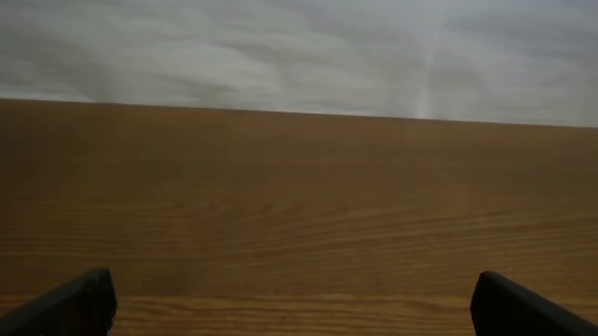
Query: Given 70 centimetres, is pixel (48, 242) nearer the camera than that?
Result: Yes.
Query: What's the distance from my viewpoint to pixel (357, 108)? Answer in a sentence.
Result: The distance between the camera and pixel (357, 108) comes out to 65.6 centimetres.
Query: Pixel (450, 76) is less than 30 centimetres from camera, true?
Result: No.
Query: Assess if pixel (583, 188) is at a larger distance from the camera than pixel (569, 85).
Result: No.
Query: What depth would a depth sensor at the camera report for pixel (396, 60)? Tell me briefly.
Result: Pixel (396, 60) has a depth from the camera of 61.4 centimetres.
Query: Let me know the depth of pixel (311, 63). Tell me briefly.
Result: Pixel (311, 63) sits 60.8 centimetres from the camera.
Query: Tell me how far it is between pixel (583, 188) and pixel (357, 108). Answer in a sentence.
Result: Measured point to point, pixel (583, 188) and pixel (357, 108) are 34.4 centimetres apart.
